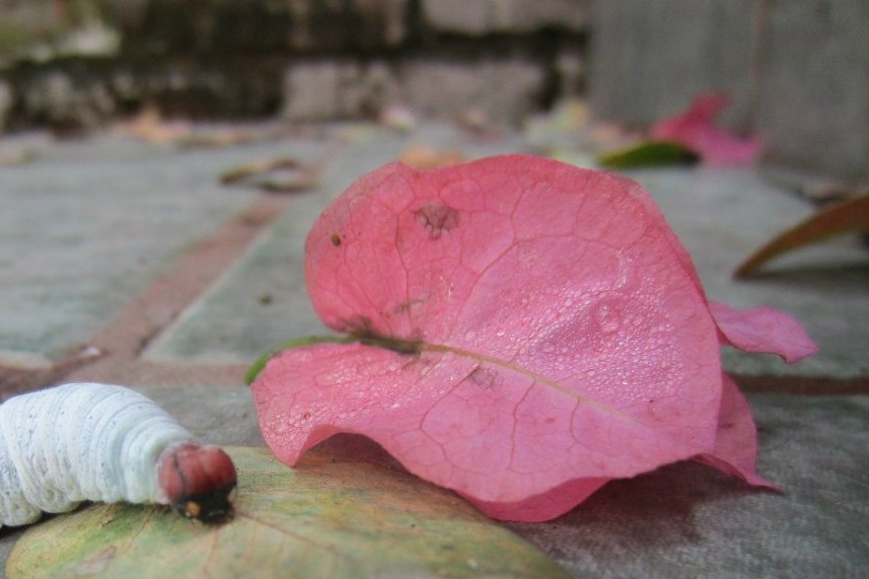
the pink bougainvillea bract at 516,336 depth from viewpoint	10.1 cm.
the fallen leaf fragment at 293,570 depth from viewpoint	8.3 cm.
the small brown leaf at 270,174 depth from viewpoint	25.1 cm.
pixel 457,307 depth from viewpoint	10.4 cm.
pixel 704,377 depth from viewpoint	9.6 cm.
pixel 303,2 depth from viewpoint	34.9 cm.
